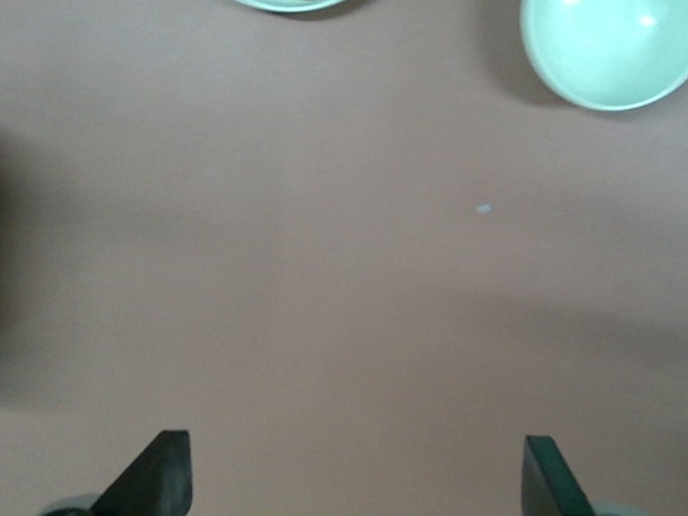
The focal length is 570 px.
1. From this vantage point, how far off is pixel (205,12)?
around 47.2 cm
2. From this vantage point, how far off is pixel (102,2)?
around 48.1 cm
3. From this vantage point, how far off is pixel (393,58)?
around 46.1 cm
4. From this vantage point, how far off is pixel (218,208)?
around 51.0 cm
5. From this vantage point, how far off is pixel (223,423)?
around 56.1 cm
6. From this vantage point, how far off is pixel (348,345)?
around 52.6 cm
